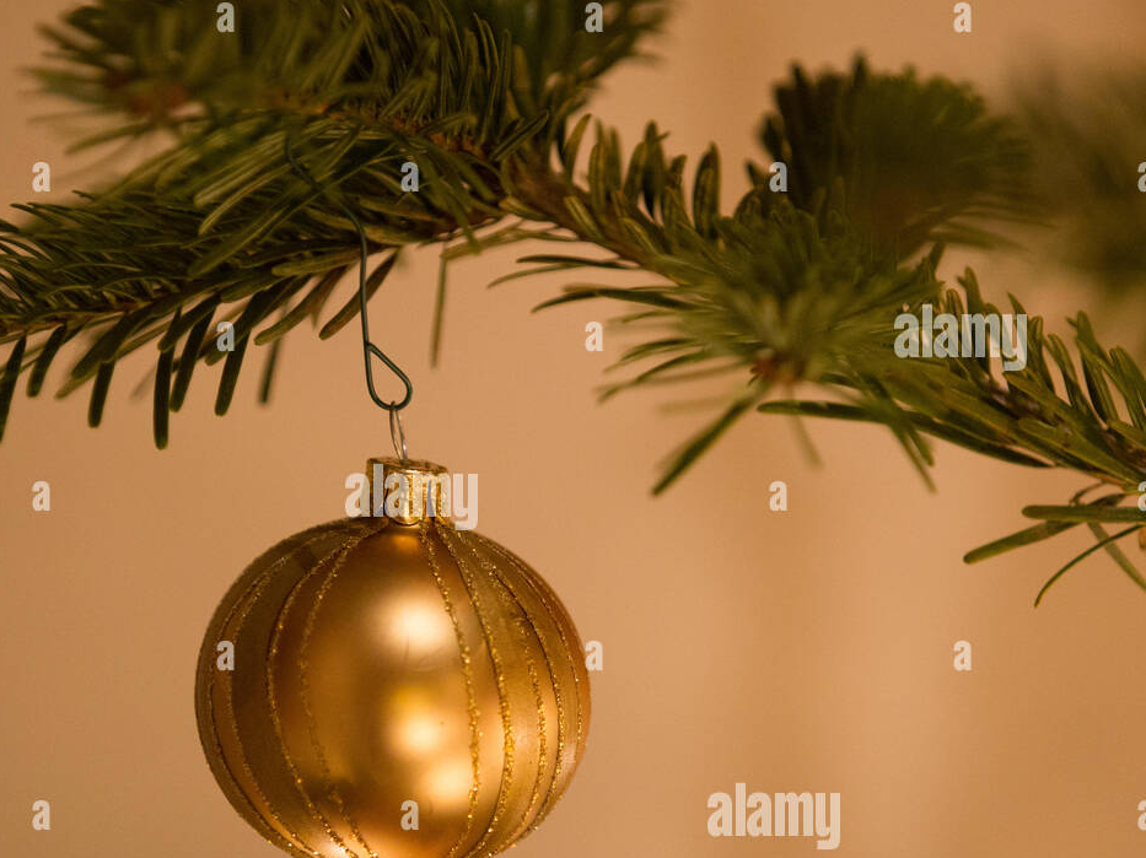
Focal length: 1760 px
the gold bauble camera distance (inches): 10.1
